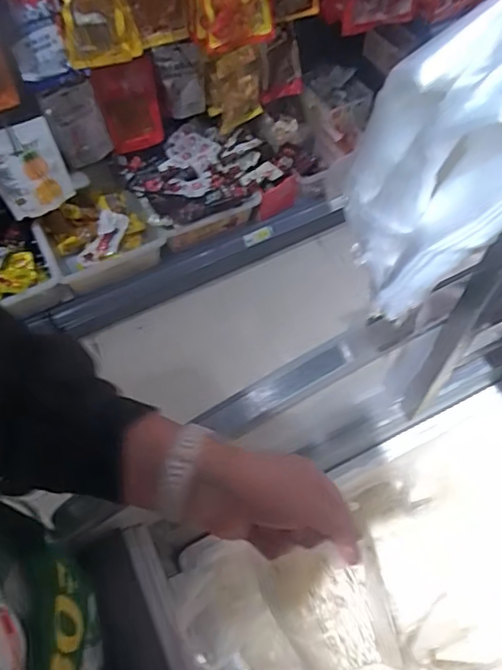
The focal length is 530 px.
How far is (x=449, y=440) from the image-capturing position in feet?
2.925

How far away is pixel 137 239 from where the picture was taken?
1547mm

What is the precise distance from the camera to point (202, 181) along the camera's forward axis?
148.4 cm

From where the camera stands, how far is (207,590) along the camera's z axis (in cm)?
60.3

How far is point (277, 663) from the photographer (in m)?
0.649

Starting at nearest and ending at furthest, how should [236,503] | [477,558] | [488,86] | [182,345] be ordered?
[488,86], [236,503], [477,558], [182,345]

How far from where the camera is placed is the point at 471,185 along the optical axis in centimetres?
32.3

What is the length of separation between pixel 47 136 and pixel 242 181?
1.754 feet

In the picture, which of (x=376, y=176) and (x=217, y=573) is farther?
(x=217, y=573)

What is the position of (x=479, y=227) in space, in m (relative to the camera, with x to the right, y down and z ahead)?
(0.130, -0.061, 0.305)

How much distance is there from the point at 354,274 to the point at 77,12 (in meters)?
1.062

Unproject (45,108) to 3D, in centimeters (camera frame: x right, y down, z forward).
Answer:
(-52.6, -57.8, 132.6)

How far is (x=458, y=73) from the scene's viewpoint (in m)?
0.289

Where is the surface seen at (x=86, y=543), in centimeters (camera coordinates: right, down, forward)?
(-18.8, 23.6, 60.9)

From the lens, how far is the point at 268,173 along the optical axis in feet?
5.017

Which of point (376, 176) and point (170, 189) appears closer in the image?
point (376, 176)

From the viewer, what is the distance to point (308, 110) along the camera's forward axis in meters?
1.638

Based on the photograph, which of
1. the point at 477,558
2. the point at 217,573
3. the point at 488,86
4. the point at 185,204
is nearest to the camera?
the point at 488,86

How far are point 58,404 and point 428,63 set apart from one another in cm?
31.0

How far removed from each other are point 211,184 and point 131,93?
12.52 inches

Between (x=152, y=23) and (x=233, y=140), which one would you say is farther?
(x=233, y=140)

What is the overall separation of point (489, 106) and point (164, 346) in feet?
4.859

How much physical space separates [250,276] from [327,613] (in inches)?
50.85
